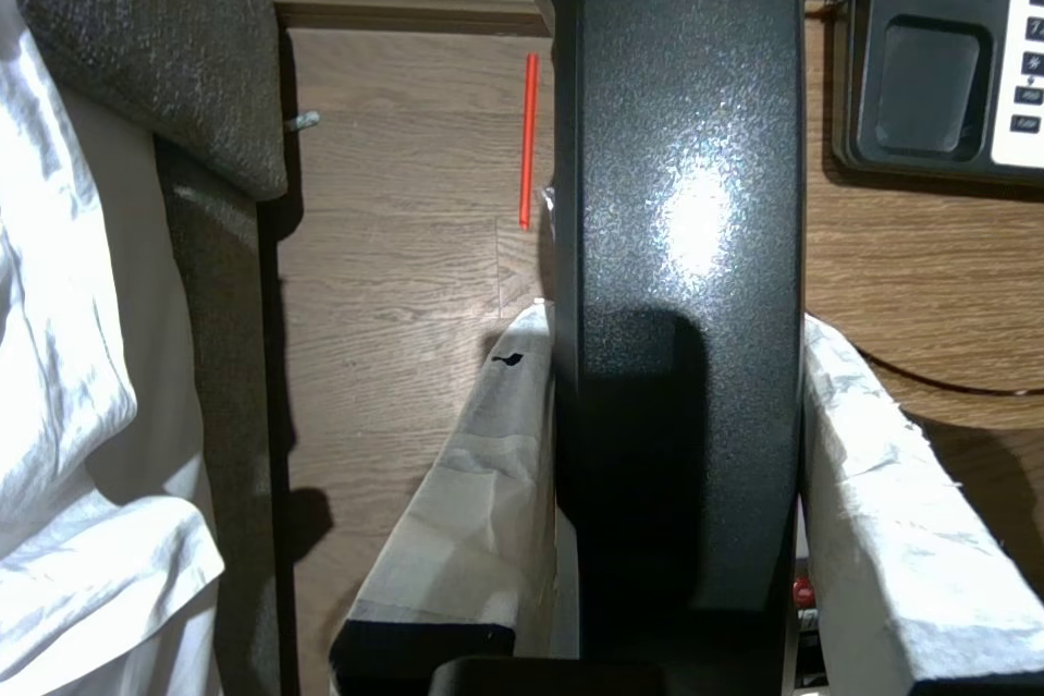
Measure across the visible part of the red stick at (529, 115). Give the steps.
Physical size: about 24.0 cm
Edge pixels: (524, 229), (532, 54)
Size in pixels = sqrt((532 - 524)^2 + (229 - 54)^2) = 175 px
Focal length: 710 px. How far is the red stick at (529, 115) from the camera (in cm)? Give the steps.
Depth = focal length * physical size / size in pixels = 710 * 24.0 / 175 = 97.4 cm
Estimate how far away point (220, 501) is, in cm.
59.9
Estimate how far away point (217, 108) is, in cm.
54.3
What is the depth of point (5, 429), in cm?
29.8
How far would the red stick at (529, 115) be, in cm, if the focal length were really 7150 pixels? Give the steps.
Depth = focal length * physical size / size in pixels = 7150 * 24.0 / 175 = 980.6 cm
